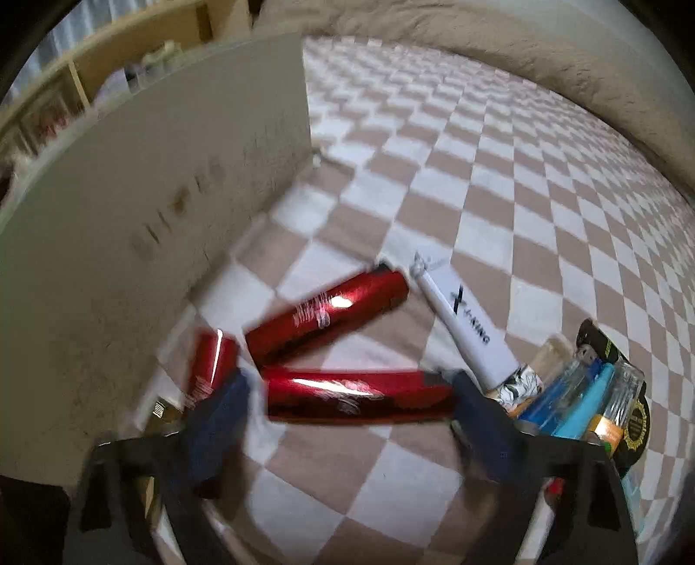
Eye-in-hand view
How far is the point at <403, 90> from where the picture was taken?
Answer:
About 27.9 cm from the camera.
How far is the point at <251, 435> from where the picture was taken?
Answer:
About 10.2 cm from the camera.
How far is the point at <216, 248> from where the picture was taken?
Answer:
About 14.4 cm from the camera.
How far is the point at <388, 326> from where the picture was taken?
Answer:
About 12.6 cm from the camera.
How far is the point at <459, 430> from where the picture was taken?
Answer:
About 9.9 cm from the camera.
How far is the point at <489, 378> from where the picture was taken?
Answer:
About 10.6 cm from the camera.
